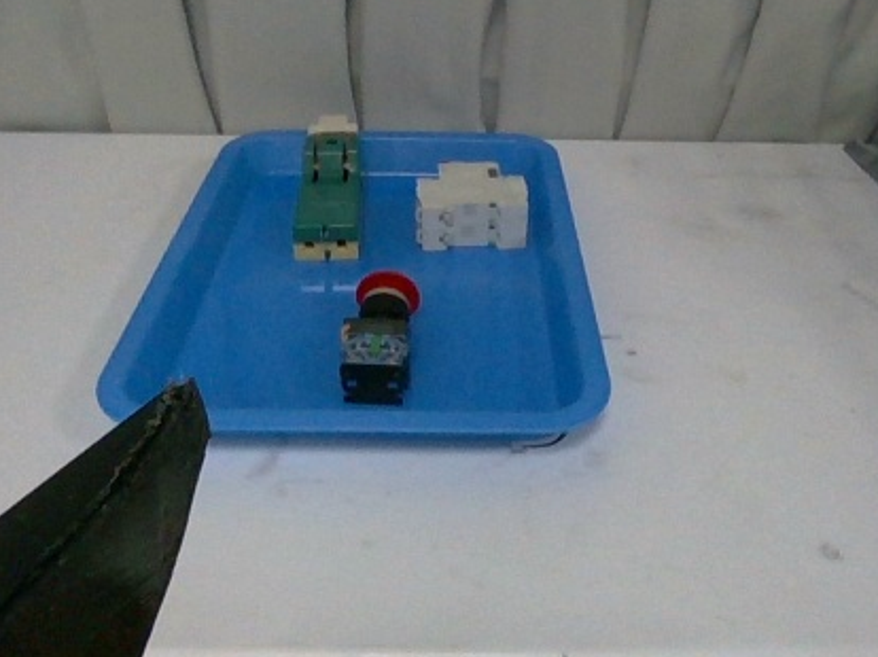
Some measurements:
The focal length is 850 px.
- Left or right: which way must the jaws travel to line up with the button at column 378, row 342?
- left
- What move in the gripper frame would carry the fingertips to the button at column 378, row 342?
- 5.2cm left; 22.3cm down; 29.2cm forward
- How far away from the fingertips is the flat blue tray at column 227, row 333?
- 44.1cm
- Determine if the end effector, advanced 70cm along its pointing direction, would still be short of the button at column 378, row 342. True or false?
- false
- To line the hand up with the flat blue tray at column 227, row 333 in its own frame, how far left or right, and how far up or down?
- 14.8cm left; 24.9cm down
